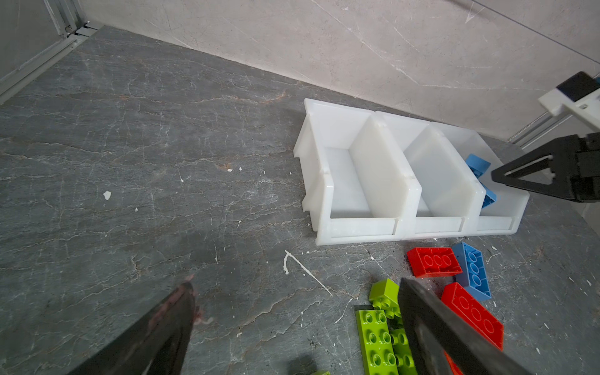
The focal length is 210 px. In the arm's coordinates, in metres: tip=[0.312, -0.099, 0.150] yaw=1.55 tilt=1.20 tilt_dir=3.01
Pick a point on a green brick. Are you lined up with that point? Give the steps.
Green brick: pixel (378, 356)
Spot straight below the gripper: (256, 338)
Offset right in the picture ≈ 0.117 m
Offset up in the picture ≈ -0.013 m
Picture right, in the arm's axes = (cos(yaw), sin(yaw)) = (cos(1.55), sin(1.55)) = (0.021, 1.000)
Picture up, in the arm's axes = (-sin(yaw), cos(yaw)) = (-1.000, 0.021)
Move = offset right · picture right + offset up · picture up = 0.117 · (0.021, 1.000) + (-0.013) · (-1.000, 0.021) = (0.015, 0.117) m
New position = tip + move = (0.312, -0.099) + (0.015, 0.117) = (0.327, 0.018) m
Length of the move = √(0.015² + 0.117²) = 0.118 m
Lined up (within 0.02 m)? 0.118 ≥ 0.02, so no
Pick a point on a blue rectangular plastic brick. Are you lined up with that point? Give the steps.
Blue rectangular plastic brick: pixel (472, 279)
Spot straight below the gripper: (256, 338)
Offset right in the picture ≈ 0.275 m
Offset up in the picture ≈ 0.063 m
Picture right, in the arm's axes = (cos(yaw), sin(yaw)) = (cos(1.55), sin(1.55)) = (0.021, 1.000)
Picture up, in the arm's axes = (-sin(yaw), cos(yaw)) = (-1.000, 0.021)
Move = offset right · picture right + offset up · picture up = 0.275 · (0.021, 1.000) + 0.063 · (-1.000, 0.021) = (-0.057, 0.276) m
New position = tip + move = (0.312, -0.099) + (-0.057, 0.276) = (0.255, 0.177) m
Length of the move = √((-0.057)² + 0.276²) = 0.282 m
Lined up (within 0.02 m)? 0.282 ≥ 0.02, so no
